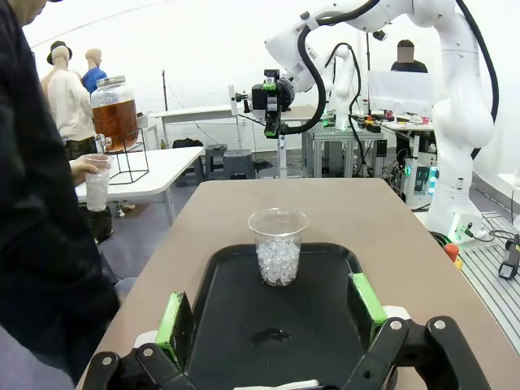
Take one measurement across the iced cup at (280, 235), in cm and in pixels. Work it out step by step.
Real size ≈ 12.0 cm
Opposite edges: (274, 209), (292, 281)
Apparent size = √((292 − 274)² + (281 − 209)²) = 74 px
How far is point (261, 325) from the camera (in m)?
0.389
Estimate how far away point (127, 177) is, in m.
1.001
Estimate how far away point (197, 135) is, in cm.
378.7
